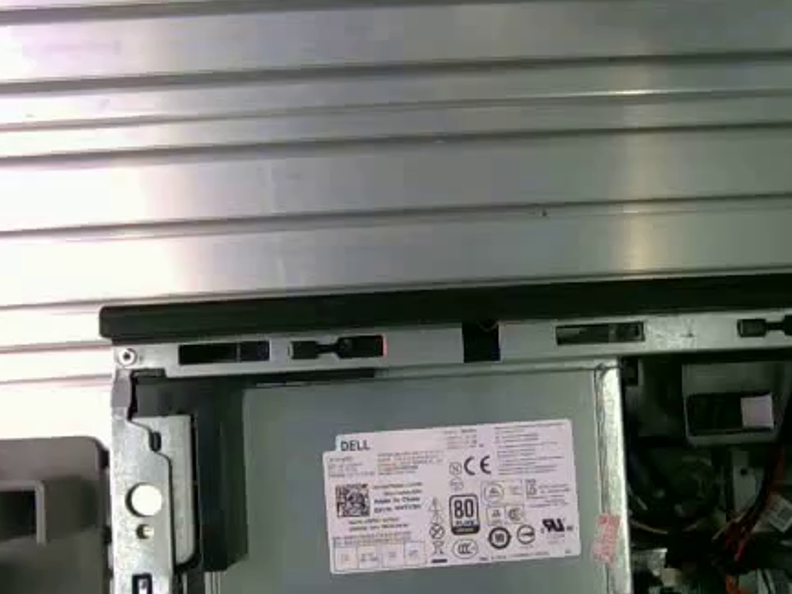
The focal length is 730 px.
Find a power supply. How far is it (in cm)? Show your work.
Location: (424, 503)
Edge pixels: (247, 508), (622, 487)
Apparent span = sqrt((622 - 247)**2 + (508 - 487)**2) = 376 px
Actual span ~ 11.5 cm
Distance from the camera = focal length * actual span / apparent span = 730 * 11.5 / 376 = 22.3 cm
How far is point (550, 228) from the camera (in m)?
0.384
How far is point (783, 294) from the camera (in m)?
0.217
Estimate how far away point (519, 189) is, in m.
0.385
